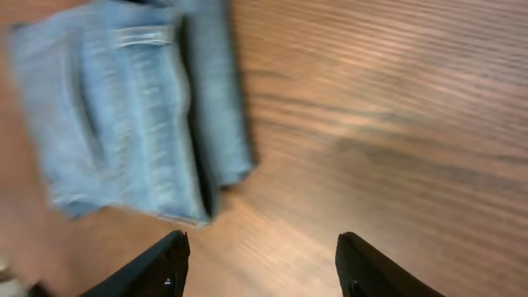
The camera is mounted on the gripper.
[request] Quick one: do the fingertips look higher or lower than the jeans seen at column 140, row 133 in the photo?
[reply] lower
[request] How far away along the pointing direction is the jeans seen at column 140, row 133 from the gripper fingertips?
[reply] approx. 131mm
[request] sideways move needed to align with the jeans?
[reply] left: 100mm
